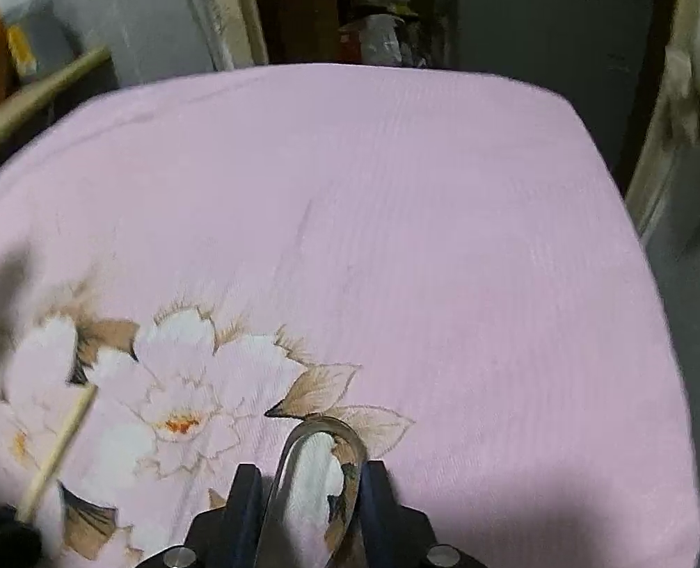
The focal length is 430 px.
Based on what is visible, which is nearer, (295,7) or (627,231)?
(627,231)

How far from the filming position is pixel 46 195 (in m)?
0.230

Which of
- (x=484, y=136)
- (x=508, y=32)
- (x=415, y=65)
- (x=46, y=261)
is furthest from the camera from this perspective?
(x=415, y=65)

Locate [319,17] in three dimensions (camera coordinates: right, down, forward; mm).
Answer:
(-75, -920, 1253)

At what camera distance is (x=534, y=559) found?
0.328ft

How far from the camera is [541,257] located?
180 mm

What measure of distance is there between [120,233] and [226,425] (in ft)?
0.423

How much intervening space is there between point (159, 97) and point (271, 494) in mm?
326

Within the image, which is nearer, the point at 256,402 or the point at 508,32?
the point at 256,402

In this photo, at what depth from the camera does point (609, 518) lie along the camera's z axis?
105 millimetres

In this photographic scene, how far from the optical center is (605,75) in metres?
0.807

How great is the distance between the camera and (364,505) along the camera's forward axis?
9.7 centimetres

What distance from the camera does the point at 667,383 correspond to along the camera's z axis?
0.451 feet

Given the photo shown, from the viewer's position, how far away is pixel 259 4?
58.6 cm

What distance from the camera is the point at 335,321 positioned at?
16.0cm

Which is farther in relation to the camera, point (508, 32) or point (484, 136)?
point (508, 32)

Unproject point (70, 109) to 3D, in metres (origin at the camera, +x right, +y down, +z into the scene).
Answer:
(-0.473, -0.340, 0.599)

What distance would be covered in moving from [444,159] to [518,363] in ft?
0.415

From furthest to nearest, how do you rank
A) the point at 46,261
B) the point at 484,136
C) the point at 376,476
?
the point at 484,136 → the point at 46,261 → the point at 376,476

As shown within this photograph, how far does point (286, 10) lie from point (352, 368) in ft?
4.760

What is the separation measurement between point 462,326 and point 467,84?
0.751 feet

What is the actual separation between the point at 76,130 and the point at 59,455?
0.997 ft

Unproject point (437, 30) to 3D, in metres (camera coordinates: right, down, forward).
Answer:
(0.275, -0.773, 1.105)
